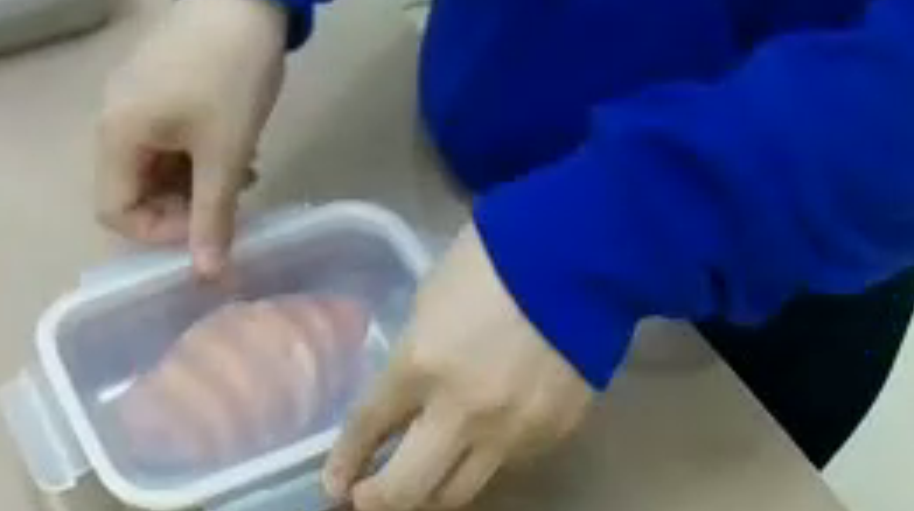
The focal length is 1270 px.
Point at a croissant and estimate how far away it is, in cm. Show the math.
Position in the image: (257, 372)
Edges: (124, 433), (371, 323)
Apparent size = sqrt((371 - 124)^2 + (433 - 323)^2) = 270 px
Physical size: about 13.4 cm
Distance = focal length * physical size / apparent size = 1270 * 13.4 / 270 = 63.0 cm
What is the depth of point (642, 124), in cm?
48.1
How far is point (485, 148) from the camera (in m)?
0.695
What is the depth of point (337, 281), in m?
0.635
